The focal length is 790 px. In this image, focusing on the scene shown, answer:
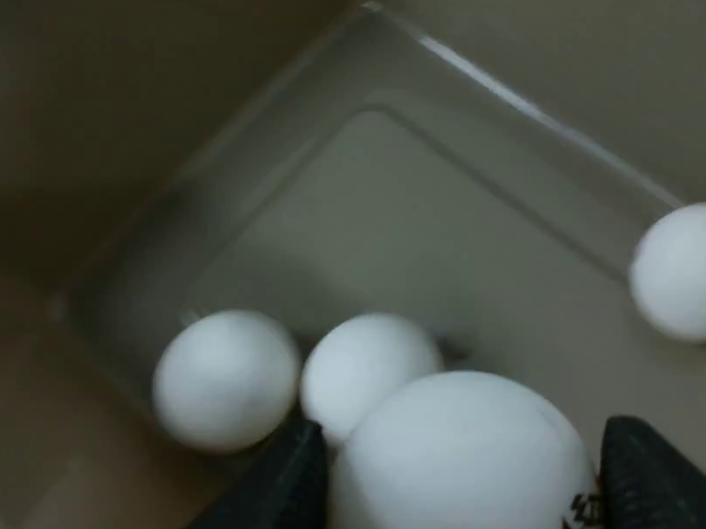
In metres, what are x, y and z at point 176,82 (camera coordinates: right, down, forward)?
(-0.056, -0.058, 0.261)

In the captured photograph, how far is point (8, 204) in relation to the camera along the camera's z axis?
0.791 ft

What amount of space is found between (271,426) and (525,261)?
0.096 metres

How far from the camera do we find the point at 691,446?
0.719ft

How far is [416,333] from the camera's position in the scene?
0.215 metres

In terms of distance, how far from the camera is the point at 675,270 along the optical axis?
0.691ft

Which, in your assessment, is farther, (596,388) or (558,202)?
(558,202)

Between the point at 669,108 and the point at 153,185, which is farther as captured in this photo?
the point at 153,185

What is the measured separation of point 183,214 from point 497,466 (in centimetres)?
20.6

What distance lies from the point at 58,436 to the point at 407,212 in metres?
0.127

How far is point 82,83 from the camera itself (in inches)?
9.39

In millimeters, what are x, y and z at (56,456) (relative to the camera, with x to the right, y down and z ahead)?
(-69, 45, 194)

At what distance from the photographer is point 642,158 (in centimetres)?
25.2

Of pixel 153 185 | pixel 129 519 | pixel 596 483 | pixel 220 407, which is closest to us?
pixel 596 483

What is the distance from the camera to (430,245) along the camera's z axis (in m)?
0.261

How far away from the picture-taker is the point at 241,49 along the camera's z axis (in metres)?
0.272

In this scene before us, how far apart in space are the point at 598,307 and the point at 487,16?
0.103 meters

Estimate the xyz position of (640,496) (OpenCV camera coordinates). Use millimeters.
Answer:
(35, 28, 93)

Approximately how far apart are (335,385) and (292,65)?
0.132 metres

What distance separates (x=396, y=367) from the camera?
0.671 ft

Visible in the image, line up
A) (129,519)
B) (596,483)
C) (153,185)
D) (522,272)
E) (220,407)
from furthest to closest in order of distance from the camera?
(153,185)
(522,272)
(220,407)
(129,519)
(596,483)

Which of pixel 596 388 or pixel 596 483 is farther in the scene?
pixel 596 388
